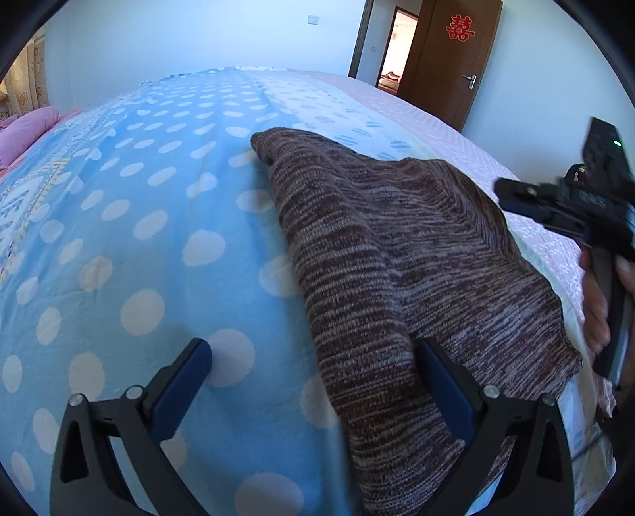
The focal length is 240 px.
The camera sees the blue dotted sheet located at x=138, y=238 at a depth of 0.14 m.
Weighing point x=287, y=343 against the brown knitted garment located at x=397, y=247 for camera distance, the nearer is point x=287, y=343.
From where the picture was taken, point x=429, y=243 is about 0.14 m away.
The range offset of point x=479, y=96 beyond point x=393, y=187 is 1.16 m.
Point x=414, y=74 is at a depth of 1.80 m.
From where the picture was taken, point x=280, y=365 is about 0.11 m away.
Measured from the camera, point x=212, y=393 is 0.09 m away.
